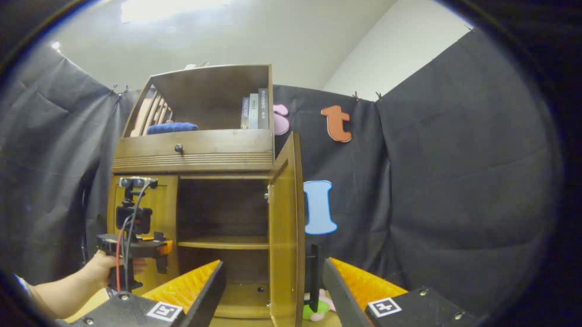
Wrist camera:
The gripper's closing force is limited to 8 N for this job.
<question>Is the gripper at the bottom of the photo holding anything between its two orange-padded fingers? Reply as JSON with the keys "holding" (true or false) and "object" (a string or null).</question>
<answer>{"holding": false, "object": null}</answer>
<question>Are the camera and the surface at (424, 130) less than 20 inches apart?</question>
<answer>No</answer>
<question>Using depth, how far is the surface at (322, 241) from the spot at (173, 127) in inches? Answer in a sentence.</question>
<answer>It's about 35.5 inches.</answer>
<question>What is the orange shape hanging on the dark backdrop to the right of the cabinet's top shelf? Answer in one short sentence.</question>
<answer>It is a letter t.</answer>
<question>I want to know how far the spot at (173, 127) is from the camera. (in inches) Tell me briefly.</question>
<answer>22.1 inches from the camera.</answer>
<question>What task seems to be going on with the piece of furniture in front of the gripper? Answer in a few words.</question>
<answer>Opening or closing a cabinet door</answer>
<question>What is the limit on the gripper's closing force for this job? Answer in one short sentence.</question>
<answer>The closing force is limited to 8 N.</answer>
